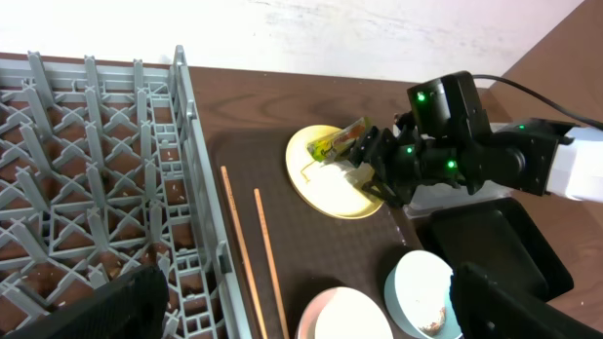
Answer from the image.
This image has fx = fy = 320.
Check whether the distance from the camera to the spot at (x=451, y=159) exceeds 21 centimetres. yes
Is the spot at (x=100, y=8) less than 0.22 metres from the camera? no
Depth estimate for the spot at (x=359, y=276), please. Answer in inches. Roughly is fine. 18 inches
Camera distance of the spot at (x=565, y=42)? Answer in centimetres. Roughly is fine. 82 centimetres
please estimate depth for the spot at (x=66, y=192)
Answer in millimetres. 358 millimetres
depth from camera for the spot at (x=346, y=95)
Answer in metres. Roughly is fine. 0.69 metres
